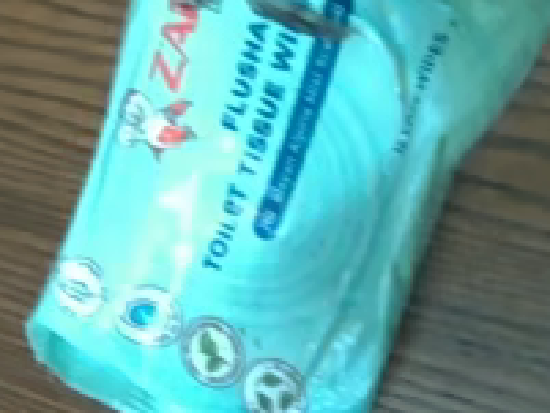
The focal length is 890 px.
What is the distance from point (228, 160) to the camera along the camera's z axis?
6.48 inches

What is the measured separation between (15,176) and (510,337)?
120 millimetres

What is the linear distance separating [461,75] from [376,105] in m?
0.015

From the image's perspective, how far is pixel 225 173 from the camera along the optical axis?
16.5 cm

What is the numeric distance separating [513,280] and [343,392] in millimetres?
39

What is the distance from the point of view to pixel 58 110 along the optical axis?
0.204 m

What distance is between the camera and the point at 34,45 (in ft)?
0.662

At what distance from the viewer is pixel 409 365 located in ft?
0.609

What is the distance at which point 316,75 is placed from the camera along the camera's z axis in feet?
0.497

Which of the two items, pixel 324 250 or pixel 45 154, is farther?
pixel 45 154

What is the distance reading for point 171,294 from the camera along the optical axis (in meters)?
0.178

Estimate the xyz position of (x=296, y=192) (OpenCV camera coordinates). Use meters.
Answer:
(0.004, -0.003, 0.161)

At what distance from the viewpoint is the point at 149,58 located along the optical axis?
165mm

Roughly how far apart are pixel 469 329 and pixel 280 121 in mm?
58

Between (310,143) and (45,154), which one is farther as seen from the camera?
(45,154)

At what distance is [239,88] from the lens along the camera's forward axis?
0.160 meters

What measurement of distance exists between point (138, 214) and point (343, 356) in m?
0.048

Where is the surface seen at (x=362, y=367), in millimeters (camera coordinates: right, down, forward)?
(16, 30, 165)

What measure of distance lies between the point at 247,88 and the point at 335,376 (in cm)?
5.6

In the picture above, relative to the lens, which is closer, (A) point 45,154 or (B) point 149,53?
(B) point 149,53

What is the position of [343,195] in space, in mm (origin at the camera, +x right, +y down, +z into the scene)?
(12, -2, 156)
